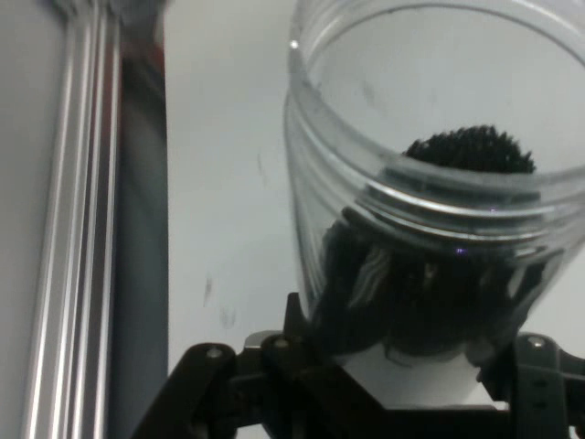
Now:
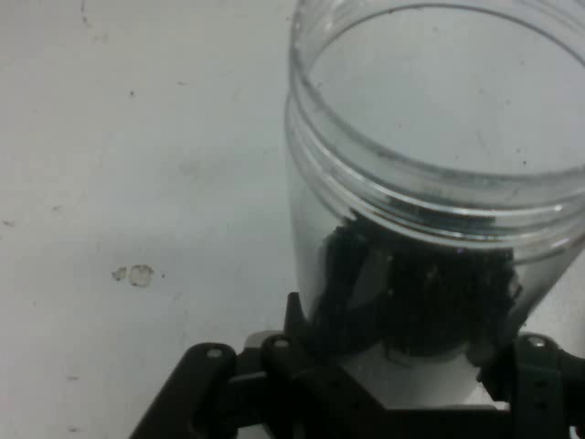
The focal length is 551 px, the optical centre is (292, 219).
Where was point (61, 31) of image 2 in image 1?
[251, 191]
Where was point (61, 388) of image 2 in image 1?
out of view
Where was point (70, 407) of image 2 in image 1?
out of view
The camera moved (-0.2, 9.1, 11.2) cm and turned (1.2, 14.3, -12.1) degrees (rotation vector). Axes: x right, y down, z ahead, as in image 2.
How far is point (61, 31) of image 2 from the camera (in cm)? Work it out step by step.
Match in image 1: (251, 191)
Lens distortion: small
Corrected for the turn = (251, 191) rotated by (-1.2, -14.3, 12.1) degrees = (114, 178)
Shift in y = 178 - 31 = 147 px
Pixels from centre = 178 - 219 = -41 px
Depth = (focal length × move down - pixels from centre × move ahead) / shift = (551 × 9.1 - (-41) × 11.2) / 147 = (5014.1 - (-459.2)) / 147 = 5473.3 / 147 = 37.2 cm
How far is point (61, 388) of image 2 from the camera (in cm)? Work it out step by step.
Match in image 1: out of view, so can't triangulate
Estimated depth ≈ 25.0 cm
